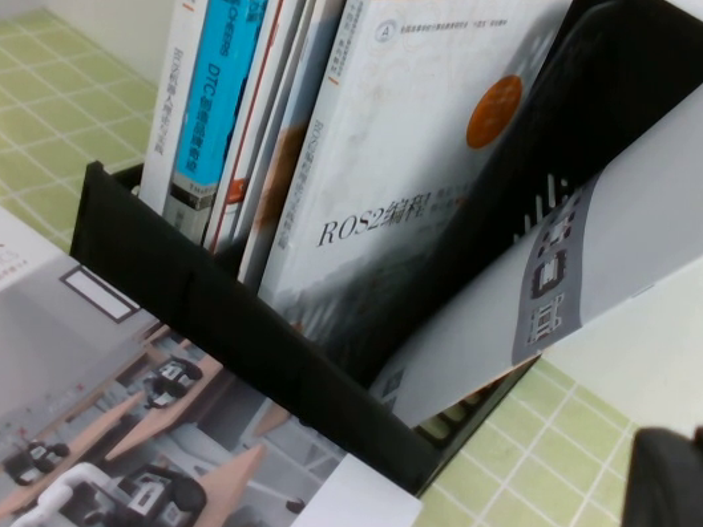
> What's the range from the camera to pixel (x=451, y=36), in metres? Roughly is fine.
0.42 m
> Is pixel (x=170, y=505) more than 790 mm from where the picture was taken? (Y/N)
N
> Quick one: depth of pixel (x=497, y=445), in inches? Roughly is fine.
22 in
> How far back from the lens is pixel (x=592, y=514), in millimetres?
546 mm
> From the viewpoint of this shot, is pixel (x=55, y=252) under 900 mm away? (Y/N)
Y
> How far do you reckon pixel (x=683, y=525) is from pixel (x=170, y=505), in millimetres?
305 mm
